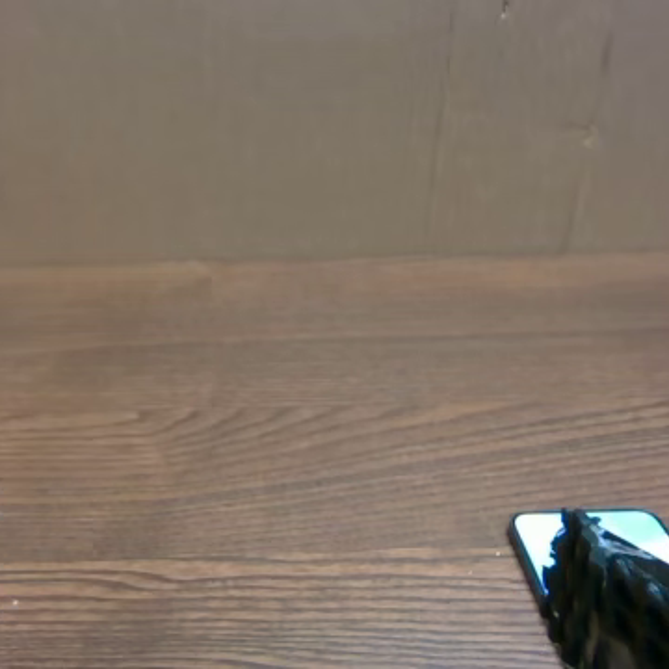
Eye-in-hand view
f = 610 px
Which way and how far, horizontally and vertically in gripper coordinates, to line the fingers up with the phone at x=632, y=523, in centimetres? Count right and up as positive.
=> 18, -15
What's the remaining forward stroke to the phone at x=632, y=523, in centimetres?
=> 16
